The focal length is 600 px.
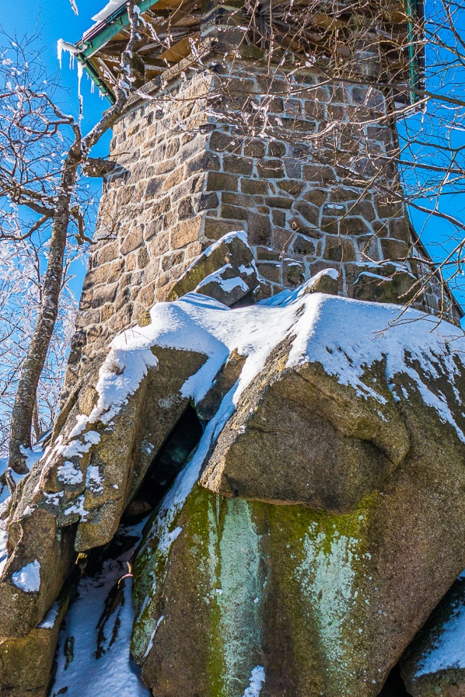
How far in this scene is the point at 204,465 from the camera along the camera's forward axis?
246 cm

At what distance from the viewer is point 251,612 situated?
237 cm

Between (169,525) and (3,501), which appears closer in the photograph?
(169,525)

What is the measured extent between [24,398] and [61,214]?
1.55m

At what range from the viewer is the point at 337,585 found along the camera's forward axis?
2.33 m

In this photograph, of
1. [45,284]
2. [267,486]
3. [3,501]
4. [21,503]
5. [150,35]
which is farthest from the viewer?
[150,35]

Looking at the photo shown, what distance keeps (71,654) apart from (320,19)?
18.2 ft

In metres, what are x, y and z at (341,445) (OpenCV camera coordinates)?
(0.41, 0.36, 2.26)

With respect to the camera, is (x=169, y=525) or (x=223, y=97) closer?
(x=169, y=525)

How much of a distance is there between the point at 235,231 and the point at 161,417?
205 cm

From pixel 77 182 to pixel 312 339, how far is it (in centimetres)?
376

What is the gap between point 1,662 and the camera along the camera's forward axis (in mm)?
2186

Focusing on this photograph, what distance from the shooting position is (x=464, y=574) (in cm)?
248

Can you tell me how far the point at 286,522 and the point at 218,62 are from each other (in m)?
4.43

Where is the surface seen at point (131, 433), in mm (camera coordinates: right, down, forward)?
(-426, 355, 2581)

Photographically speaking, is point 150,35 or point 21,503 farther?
point 150,35

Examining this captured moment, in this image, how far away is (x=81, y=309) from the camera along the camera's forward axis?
19.7ft

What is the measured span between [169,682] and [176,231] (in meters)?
3.70

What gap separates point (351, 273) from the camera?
16.4ft

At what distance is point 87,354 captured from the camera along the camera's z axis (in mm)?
5685

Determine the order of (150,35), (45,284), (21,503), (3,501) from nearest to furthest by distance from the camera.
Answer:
(21,503) → (3,501) → (45,284) → (150,35)

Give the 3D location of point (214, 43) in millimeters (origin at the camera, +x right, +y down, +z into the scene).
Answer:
(-168, -2808, 5411)

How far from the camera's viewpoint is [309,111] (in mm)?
5386
